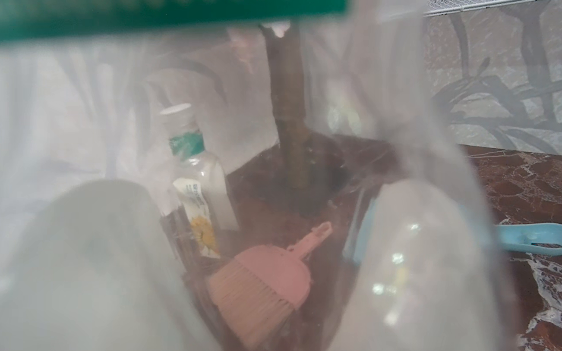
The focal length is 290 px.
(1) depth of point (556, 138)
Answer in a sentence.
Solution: I'd estimate 21 inches.
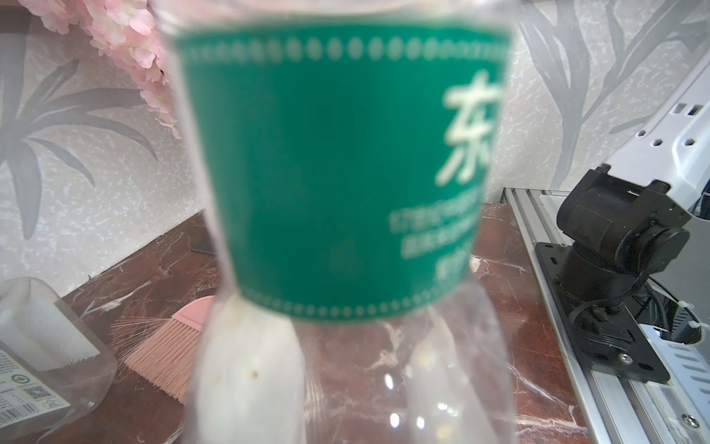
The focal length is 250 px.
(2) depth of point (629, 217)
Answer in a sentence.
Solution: I'd estimate 9 inches.
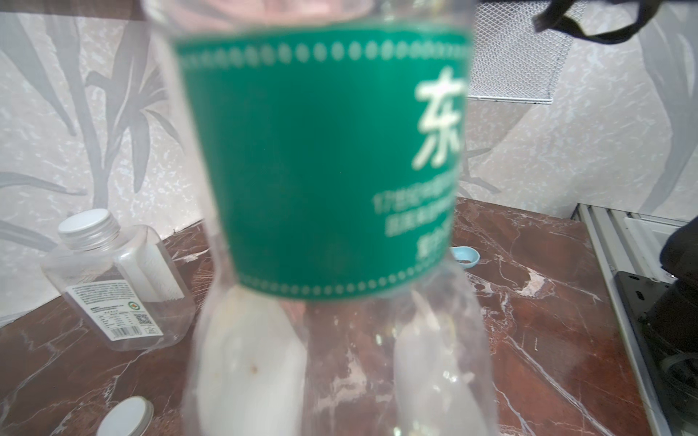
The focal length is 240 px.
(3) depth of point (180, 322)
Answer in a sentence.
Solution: I'd estimate 12 inches.
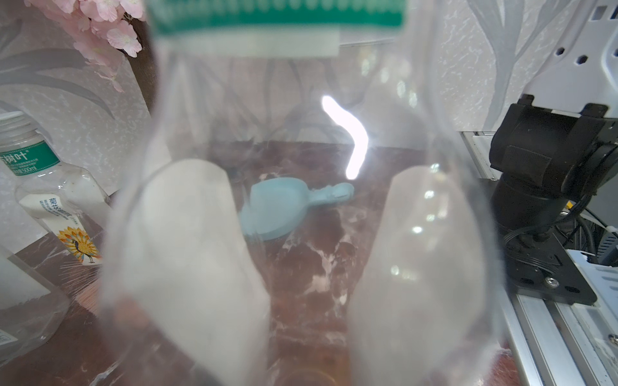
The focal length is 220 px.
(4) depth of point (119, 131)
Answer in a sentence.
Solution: I'd estimate 21 inches.
